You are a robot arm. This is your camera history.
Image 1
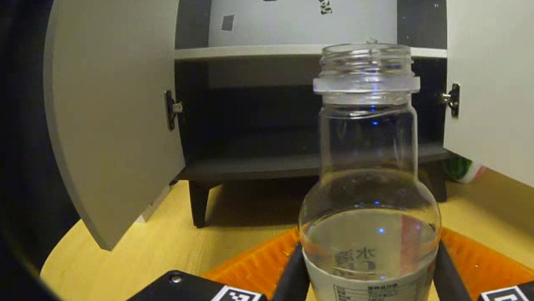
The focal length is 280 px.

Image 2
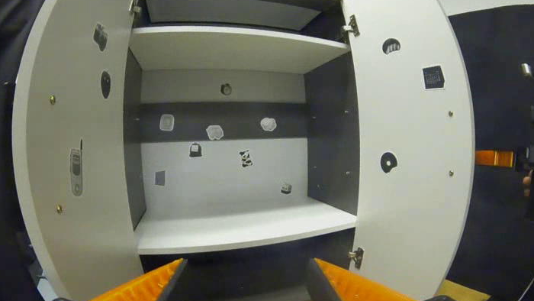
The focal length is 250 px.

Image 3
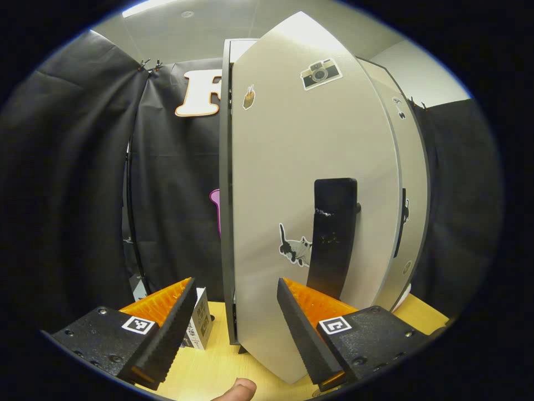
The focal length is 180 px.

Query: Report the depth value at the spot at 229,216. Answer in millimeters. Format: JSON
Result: {"value_mm": 275}
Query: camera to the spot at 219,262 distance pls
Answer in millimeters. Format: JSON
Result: {"value_mm": 633}
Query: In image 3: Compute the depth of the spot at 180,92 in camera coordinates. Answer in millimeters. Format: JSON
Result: {"value_mm": 554}
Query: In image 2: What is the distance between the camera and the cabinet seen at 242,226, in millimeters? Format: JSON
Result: {"value_mm": 482}
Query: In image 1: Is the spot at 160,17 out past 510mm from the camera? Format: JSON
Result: {"value": false}
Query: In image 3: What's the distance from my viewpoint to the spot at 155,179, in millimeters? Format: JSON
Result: {"value_mm": 567}
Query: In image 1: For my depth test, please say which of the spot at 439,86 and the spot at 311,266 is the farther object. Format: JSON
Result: {"value": "spot at 439,86"}
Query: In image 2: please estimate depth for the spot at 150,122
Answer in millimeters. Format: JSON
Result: {"value_mm": 590}
